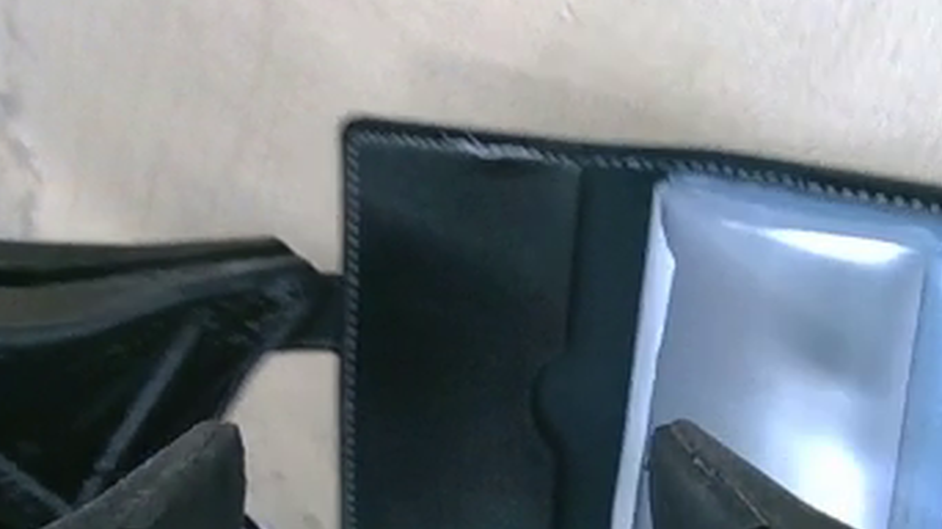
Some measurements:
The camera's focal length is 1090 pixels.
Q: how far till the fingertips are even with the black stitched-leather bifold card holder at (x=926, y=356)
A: 2.1 cm
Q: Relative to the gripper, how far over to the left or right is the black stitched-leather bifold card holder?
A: right by 7.5 cm
